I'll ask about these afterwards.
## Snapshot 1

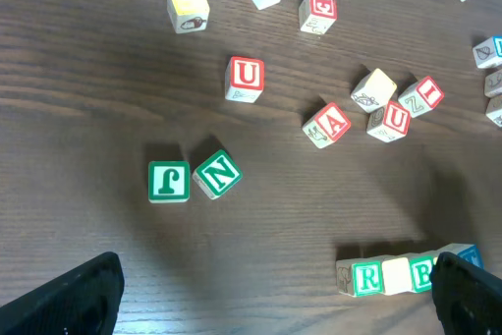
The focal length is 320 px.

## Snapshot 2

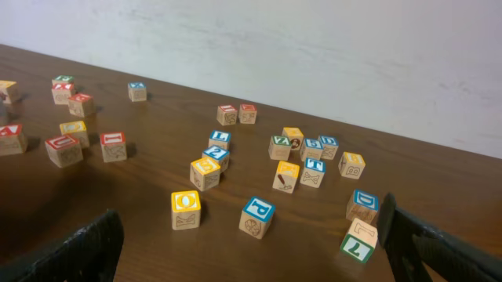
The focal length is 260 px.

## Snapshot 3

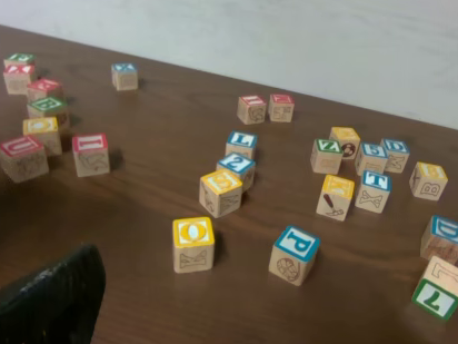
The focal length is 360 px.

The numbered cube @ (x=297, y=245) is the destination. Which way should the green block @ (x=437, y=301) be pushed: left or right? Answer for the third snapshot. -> Left
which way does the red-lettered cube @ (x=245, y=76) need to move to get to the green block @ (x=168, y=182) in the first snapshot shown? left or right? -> Left
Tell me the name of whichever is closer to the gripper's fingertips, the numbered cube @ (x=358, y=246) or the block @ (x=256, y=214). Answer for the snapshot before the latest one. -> The block
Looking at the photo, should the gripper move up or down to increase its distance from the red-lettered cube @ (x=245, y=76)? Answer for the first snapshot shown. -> Down
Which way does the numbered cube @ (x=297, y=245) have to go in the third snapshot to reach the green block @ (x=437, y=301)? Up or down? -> Down
